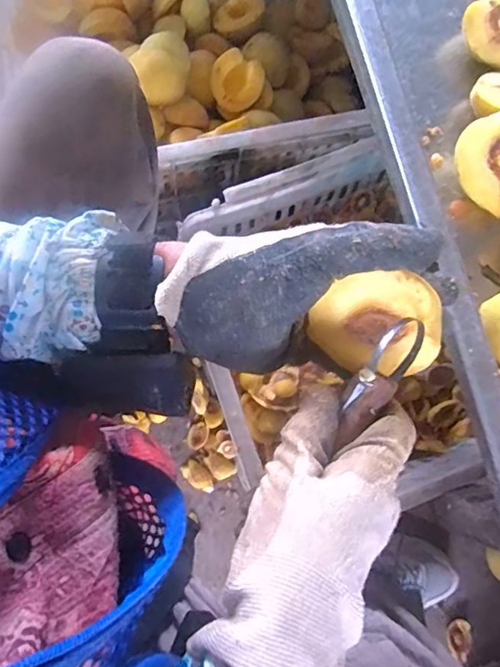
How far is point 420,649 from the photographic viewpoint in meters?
0.406

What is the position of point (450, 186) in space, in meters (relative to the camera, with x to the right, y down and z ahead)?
(0.167, -0.124, 0.427)

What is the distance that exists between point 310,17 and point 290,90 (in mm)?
158

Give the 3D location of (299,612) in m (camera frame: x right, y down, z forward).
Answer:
(0.020, 0.119, 0.226)

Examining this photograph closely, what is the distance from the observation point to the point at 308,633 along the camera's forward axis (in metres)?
0.226

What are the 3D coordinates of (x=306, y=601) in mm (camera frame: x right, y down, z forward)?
(24, 115, 228)

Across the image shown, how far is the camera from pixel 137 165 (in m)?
0.427

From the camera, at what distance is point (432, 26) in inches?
17.97

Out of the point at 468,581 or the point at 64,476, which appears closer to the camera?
the point at 64,476

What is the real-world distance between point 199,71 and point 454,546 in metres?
0.774

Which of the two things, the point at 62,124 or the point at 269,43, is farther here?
the point at 269,43

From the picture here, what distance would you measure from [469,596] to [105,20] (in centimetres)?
95.8

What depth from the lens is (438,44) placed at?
0.454 m

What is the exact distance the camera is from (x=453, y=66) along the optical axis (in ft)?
1.479

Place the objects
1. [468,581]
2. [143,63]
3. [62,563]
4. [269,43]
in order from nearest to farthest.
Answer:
[62,563] → [143,63] → [269,43] → [468,581]

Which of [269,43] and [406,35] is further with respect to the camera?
[269,43]

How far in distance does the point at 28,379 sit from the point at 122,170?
21.2 centimetres

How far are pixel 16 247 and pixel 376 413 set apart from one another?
207mm

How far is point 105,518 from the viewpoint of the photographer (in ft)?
0.866

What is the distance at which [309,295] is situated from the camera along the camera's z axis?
261 millimetres

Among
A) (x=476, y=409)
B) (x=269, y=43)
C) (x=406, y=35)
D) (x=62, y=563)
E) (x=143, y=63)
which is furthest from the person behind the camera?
(x=269, y=43)

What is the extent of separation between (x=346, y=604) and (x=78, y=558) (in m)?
0.129

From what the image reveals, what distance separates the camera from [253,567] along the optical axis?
0.769ft
